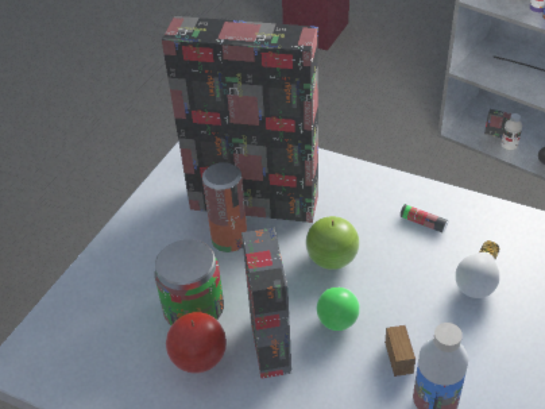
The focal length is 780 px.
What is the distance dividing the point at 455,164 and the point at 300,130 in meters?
1.643

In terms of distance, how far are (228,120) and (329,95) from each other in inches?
73.57

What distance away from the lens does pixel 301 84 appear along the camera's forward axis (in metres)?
0.990

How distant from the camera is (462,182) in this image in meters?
2.515

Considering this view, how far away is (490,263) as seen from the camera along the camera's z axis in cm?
101.9

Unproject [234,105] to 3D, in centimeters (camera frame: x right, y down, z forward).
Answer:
(-5.1, -13.1, 103.6)

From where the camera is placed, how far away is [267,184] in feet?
3.693

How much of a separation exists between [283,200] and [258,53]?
25.4 centimetres

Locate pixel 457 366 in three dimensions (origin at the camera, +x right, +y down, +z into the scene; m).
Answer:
(0.204, 0.178, 0.845)

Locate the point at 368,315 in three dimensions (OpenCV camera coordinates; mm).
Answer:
(130, 149, 1038)

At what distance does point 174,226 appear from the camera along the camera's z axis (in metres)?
1.174

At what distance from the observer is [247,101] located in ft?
3.369

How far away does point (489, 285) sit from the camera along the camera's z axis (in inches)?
39.84

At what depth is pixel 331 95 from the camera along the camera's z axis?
2.881 m

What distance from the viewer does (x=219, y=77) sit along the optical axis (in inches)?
39.69
